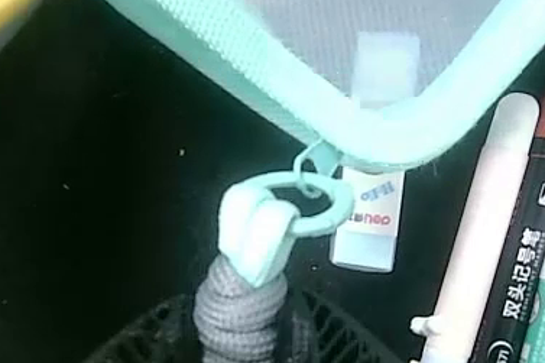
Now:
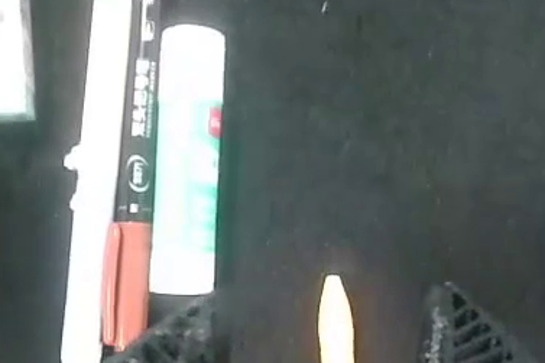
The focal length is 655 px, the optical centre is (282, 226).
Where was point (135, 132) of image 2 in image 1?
[507, 311]
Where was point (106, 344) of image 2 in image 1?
out of view
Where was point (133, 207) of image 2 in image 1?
out of view
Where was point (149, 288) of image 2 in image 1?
out of view
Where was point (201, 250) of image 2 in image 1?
out of view
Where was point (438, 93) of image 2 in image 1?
out of view
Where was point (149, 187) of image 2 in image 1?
out of view
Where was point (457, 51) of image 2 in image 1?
out of view
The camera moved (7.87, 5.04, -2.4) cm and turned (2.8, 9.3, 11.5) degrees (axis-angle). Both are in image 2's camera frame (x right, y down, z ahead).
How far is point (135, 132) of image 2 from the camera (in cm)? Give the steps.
Match in image 1: (507, 311)
Lens distortion: small
Without the rotation = (507, 311) rotated by (-2.8, -9.3, -11.5) degrees = (410, 305)
Parallax in x = 410 − 135 = 275 px
Pixels from centre = 410 − 282 = 128 px
Depth = (focal length × move right − pixels from centre × move ahead) / parallax = (655 × 7.87 − 128 × (-2.4)) / 275 = (5154.85 − (-307.2)) / 275 = 5462.05 / 275 = 19.9 cm
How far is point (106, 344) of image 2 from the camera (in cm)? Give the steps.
Match in image 1: out of view, so can't triangulate
Depth by eye ≈ 20.1 cm
